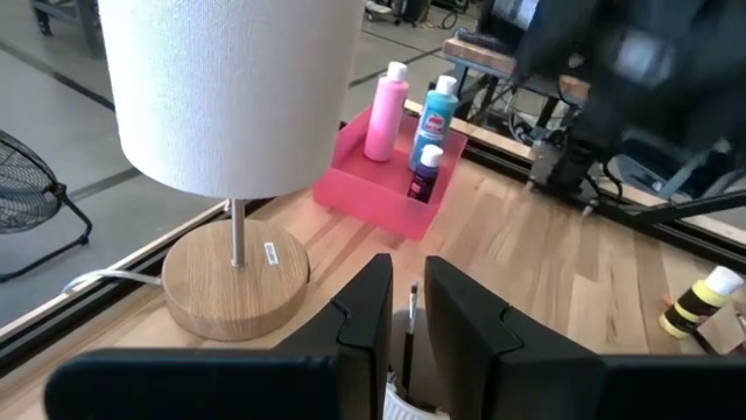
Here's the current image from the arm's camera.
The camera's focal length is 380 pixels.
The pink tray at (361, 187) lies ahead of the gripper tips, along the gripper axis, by 0.381 m.
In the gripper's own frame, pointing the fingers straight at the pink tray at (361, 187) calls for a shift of 0.029 m to the left and 0.082 m down.
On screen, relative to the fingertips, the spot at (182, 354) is lower.
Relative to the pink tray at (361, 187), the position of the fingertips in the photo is lower.
